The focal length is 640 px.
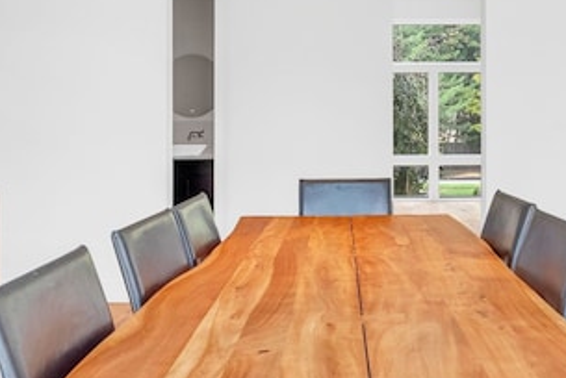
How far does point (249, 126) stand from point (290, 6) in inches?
41.1

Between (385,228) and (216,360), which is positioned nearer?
(216,360)

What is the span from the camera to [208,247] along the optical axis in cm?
243

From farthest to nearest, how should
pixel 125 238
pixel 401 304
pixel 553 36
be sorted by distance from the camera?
pixel 553 36 → pixel 125 238 → pixel 401 304

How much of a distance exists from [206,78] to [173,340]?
15.6ft

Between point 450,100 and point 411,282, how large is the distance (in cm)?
604

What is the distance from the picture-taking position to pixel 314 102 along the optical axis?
519cm

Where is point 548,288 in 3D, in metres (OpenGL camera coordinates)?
(0.70, -0.26, -1.63)

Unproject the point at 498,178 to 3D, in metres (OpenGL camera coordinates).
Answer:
(1.27, 0.06, -3.65)

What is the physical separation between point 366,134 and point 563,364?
422 centimetres

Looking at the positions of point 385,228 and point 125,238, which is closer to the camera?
point 125,238

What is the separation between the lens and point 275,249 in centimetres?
206

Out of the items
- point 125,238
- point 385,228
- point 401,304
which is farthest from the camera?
point 385,228

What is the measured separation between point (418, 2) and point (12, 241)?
4.75 meters

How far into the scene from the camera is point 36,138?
12.8 ft

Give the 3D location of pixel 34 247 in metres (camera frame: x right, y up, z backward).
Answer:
(-1.44, -0.33, -3.99)

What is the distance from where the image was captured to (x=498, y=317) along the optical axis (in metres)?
1.30

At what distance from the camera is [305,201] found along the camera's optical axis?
322 cm

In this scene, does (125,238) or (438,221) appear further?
(438,221)

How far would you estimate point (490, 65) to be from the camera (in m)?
3.60

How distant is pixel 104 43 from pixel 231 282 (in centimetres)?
259

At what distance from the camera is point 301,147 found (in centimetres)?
522

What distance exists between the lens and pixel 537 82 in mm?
3595
